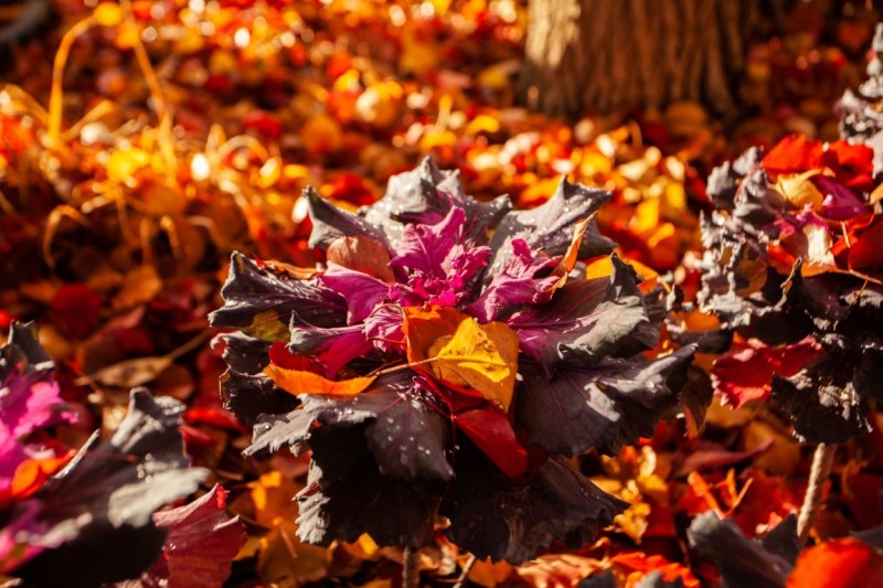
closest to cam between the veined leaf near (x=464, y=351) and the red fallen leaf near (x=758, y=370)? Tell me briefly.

Going with the veined leaf.

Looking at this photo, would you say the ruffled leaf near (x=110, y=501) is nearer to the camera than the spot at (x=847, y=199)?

yes

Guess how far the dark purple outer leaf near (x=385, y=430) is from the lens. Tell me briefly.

About 66.3 cm.

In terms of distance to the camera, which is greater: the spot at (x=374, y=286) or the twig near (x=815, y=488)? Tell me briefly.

Looks like the twig near (x=815, y=488).

